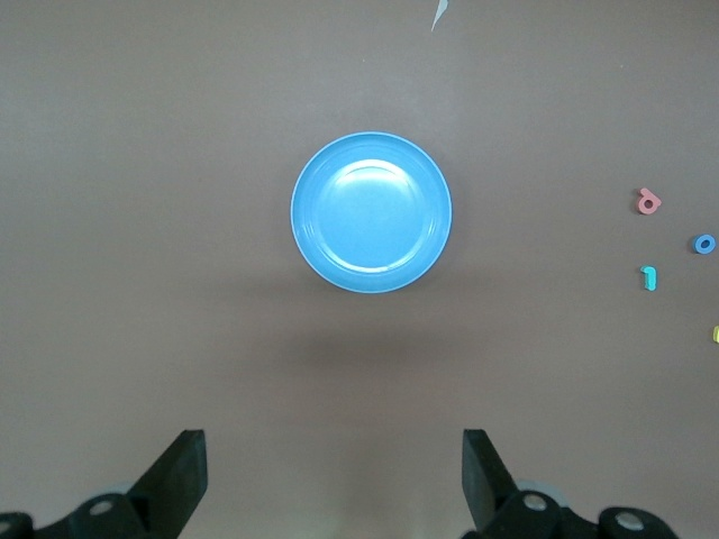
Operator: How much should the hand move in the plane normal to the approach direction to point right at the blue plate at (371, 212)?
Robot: Right: 2.0 cm / up: 10.5 cm.
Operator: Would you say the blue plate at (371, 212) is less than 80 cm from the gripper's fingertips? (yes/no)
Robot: Yes.
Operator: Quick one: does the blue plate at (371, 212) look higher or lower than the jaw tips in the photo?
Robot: Higher.
